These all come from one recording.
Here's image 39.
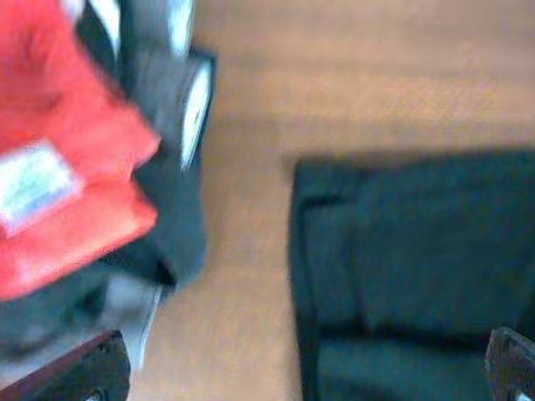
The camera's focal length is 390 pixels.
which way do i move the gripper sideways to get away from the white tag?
right
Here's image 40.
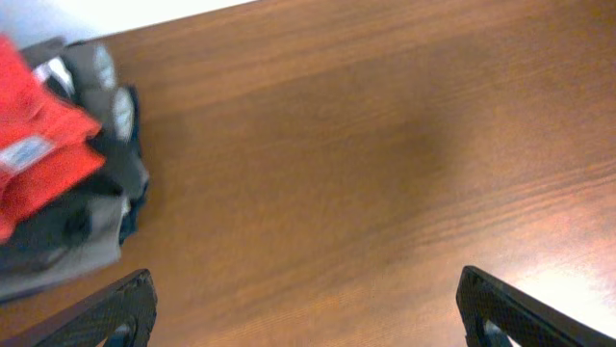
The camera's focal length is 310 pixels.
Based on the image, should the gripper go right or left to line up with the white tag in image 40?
left
